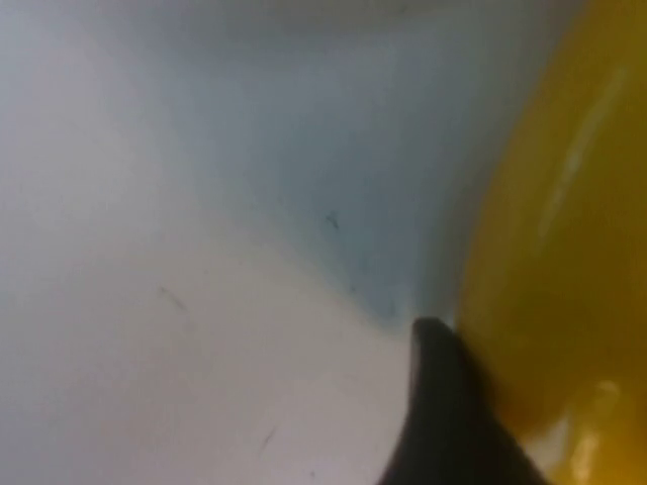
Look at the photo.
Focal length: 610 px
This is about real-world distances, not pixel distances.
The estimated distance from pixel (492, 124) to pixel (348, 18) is 3.8 cm.
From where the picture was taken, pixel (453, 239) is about 13.6 cm away.
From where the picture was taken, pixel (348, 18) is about 13.0 cm away.
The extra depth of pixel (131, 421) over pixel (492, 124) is 3.2 cm.
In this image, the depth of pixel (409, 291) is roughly 14.0 cm.
